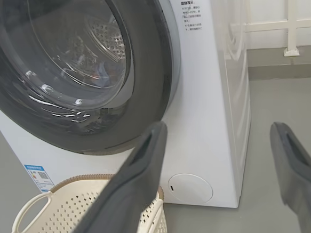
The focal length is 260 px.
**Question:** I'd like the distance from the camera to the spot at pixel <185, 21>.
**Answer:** About 39.4 cm.

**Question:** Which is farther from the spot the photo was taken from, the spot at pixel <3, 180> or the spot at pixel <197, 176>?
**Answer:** The spot at pixel <3, 180>.

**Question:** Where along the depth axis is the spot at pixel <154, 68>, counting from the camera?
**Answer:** About 41.2 cm.

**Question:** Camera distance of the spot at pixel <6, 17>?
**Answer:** About 55.0 cm.

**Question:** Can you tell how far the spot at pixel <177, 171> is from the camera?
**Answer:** About 59.5 cm.

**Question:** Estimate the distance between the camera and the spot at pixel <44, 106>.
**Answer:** About 60.5 cm.

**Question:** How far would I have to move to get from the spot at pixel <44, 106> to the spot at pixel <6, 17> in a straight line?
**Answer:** About 18.7 cm.

